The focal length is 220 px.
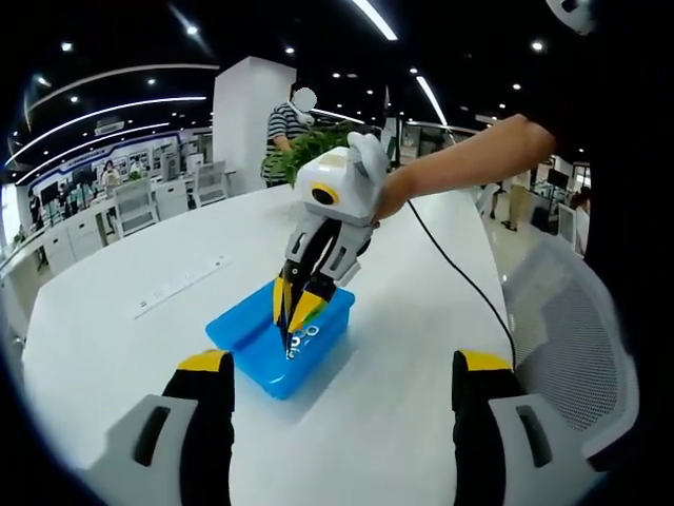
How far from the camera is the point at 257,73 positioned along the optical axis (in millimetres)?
2359

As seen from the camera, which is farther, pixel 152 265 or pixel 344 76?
pixel 344 76

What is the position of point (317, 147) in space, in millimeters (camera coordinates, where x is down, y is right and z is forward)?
(-357, -81, 679)

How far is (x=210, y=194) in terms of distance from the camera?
7.576 ft

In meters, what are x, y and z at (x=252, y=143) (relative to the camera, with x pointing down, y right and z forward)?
(-1.603, -1.303, 2.767)

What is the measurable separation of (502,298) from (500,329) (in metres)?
0.10

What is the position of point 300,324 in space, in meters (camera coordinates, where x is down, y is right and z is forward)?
(0.068, -0.040, 0.206)

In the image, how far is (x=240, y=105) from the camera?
2533 millimetres

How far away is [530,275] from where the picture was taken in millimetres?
339

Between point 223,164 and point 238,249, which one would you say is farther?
point 223,164

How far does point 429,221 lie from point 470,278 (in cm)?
39.7

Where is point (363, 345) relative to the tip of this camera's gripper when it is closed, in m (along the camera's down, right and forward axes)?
(0.064, 0.026, 0.167)

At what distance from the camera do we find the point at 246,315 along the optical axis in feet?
0.91

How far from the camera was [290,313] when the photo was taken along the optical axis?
8.55 inches

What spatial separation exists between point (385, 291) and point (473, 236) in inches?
19.40

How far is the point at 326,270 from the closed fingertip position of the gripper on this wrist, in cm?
11.3

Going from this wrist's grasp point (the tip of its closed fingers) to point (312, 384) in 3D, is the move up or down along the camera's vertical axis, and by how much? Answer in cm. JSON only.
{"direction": "down", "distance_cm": 9.1}

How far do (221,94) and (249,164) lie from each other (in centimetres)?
152.3

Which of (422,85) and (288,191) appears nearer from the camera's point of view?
(288,191)

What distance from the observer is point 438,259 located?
1.683 feet

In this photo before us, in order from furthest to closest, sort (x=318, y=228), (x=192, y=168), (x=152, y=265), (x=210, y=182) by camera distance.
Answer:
(x=192, y=168) → (x=210, y=182) → (x=152, y=265) → (x=318, y=228)

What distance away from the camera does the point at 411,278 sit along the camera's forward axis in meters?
0.44

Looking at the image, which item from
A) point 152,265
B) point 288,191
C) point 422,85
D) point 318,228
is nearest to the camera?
point 318,228

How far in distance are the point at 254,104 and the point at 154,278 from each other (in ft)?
10.80

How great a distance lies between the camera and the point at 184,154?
3.64m

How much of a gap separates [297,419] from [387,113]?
2221 millimetres

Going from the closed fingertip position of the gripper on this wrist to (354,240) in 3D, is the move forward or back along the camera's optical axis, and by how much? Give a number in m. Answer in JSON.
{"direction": "forward", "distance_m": 0.107}
